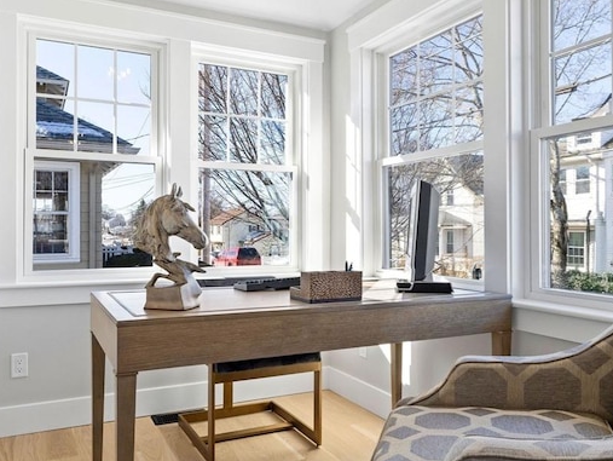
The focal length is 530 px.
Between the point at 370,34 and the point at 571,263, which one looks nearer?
the point at 571,263

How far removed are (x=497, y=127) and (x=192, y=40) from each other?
69.4 inches

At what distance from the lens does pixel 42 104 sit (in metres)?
2.79

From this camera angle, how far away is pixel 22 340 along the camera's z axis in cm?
264

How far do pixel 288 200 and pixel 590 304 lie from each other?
6.20 feet

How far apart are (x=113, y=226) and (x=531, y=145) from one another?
216 cm

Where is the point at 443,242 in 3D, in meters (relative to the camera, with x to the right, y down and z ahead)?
(0.70, 0.06, 2.75)

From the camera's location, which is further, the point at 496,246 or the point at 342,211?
the point at 342,211

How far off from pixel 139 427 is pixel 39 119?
172cm

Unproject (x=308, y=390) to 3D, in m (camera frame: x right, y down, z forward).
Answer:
(0.01, 1.01, 3.37)

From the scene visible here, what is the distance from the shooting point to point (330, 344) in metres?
1.78

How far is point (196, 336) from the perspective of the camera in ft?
5.11

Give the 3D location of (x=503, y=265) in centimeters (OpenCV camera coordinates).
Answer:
(83, 15, 228)

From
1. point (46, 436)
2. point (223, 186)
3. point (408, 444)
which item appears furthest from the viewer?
point (223, 186)

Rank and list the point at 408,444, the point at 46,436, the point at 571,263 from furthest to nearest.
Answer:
the point at 46,436, the point at 571,263, the point at 408,444

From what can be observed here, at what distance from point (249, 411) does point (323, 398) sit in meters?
0.57

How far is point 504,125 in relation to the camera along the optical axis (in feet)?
7.46

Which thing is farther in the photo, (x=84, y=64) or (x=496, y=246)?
(x=84, y=64)

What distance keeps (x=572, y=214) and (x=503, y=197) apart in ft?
0.88

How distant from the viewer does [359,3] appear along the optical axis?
3.08 metres

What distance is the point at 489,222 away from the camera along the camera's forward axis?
7.70 feet

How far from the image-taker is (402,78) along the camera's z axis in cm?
308

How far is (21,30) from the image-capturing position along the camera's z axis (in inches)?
106
